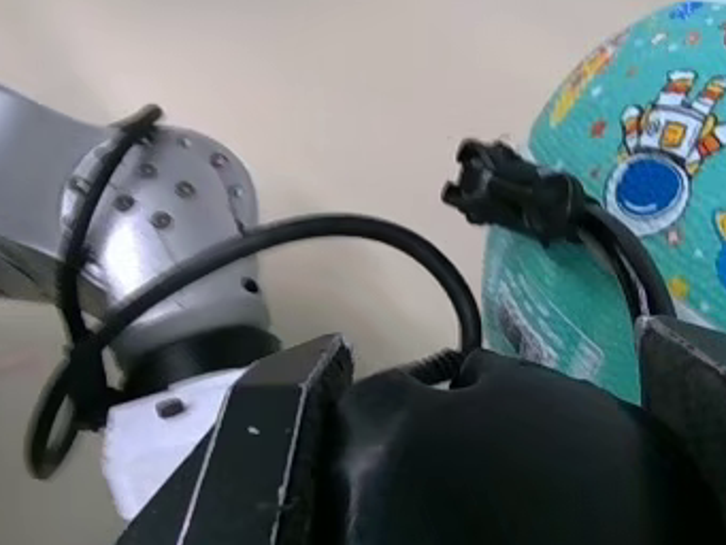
quick check: the surface at 130,150 or the surface at 326,490 closer to cam?
Answer:
The surface at 326,490.
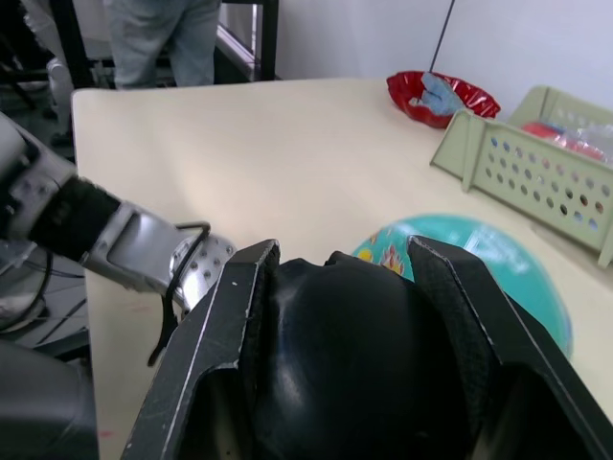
quick check: the surface at 283,409 or the surface at 146,23 closer to cam?
Answer:
The surface at 283,409.
